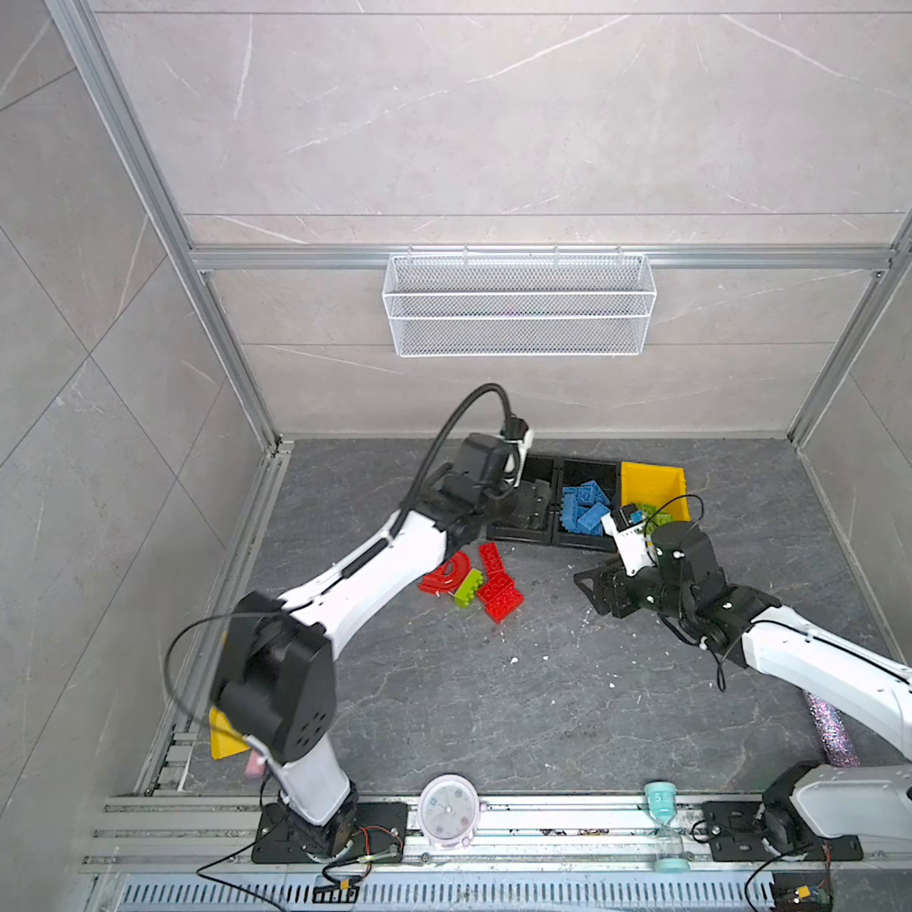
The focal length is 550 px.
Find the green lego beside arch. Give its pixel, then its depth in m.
(472, 583), 0.971 m
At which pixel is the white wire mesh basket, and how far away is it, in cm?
(468, 302), 91.9 cm
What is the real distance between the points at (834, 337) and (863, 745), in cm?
73.4
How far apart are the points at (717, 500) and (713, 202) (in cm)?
55.1
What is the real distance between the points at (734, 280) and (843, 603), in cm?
60.4
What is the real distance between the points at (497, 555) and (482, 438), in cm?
40.0
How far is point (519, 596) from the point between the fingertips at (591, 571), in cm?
17.5
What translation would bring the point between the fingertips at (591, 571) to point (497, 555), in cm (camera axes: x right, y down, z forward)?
-14.9, -0.1, 17.3
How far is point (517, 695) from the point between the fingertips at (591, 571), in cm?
23.0
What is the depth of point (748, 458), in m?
1.197
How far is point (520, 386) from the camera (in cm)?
116.7
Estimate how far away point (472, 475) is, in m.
0.659
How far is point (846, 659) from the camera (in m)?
0.514
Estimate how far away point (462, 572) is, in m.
0.997
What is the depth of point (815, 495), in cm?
120.5
